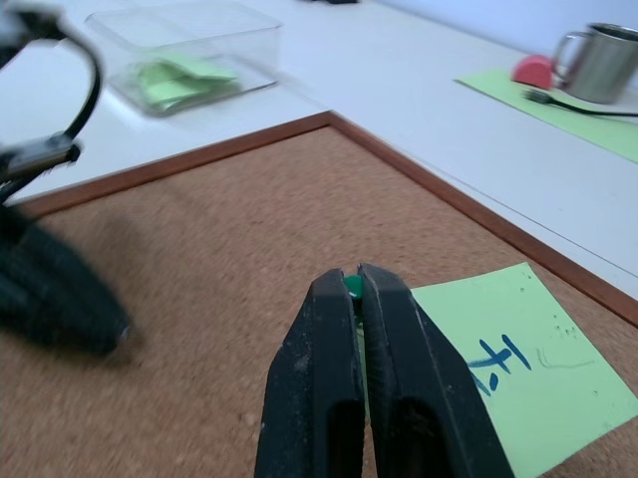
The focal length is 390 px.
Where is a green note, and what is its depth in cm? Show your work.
Location: (561, 397)
Opposite edges: (484, 275), (582, 448)
Span in the image = √((582 − 484)² + (448 − 275)²) = 199 px
Real span ≈ 8.7 cm
Distance = focal length × real span / span in the image = 390 × 8.7 / 199 = 17.1 cm
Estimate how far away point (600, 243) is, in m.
0.259
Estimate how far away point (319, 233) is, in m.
0.224
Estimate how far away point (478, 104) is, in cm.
41.1
